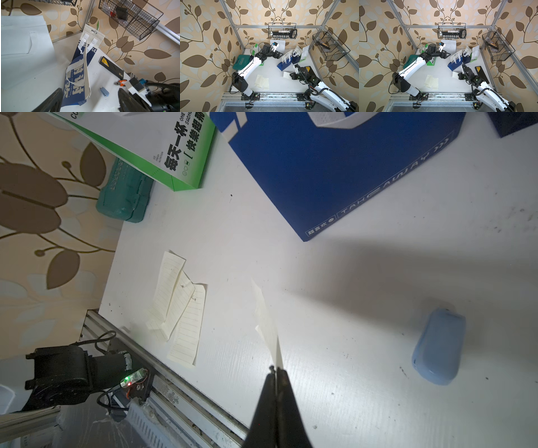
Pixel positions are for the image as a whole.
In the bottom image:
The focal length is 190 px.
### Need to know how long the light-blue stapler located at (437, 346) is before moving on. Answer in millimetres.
63

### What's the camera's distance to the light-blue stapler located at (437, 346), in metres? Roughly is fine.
0.17

